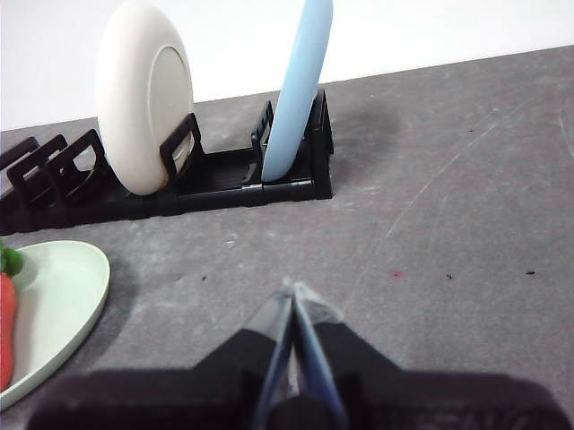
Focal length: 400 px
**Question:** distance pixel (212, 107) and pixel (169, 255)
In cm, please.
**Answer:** That's roughly 44.7cm.

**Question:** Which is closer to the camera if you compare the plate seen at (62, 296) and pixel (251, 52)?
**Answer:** Closer: the plate seen at (62, 296)

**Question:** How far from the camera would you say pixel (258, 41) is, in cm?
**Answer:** The depth is 73.3cm.

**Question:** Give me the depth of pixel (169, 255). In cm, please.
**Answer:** The depth is 38.3cm.

